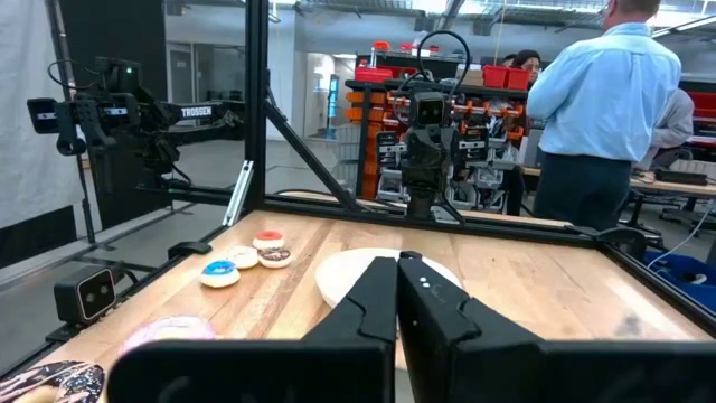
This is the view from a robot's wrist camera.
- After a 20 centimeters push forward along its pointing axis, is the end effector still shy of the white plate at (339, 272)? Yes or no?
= yes
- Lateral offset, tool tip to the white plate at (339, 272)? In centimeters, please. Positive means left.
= 3.9
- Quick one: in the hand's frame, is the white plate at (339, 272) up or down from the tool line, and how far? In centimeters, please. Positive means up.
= -21.1
